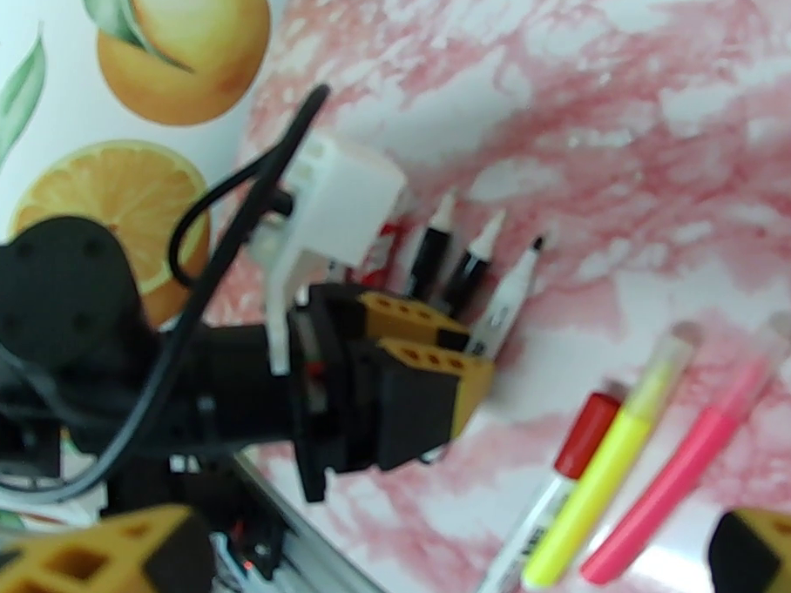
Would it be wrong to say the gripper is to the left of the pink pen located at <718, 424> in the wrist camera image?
No

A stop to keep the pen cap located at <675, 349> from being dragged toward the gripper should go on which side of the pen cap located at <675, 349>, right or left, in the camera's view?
Left

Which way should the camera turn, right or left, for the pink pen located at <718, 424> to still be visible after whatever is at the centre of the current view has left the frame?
Right

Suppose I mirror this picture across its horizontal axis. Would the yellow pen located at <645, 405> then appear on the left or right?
Right

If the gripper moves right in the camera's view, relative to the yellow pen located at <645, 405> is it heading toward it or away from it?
Toward it

